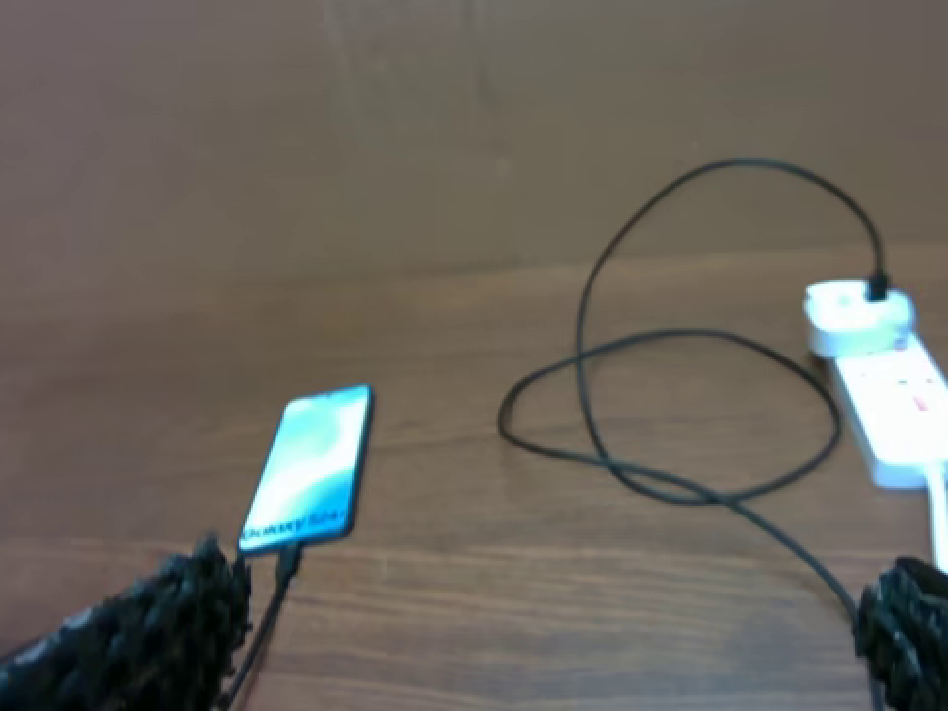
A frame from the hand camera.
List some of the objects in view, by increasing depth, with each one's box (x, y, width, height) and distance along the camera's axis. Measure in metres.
- black cable: [217, 543, 85, 166]; 0.405 m
- black cable: [498, 158, 391, 464]; 0.418 m
- smartphone: [239, 385, 134, 170]; 0.455 m

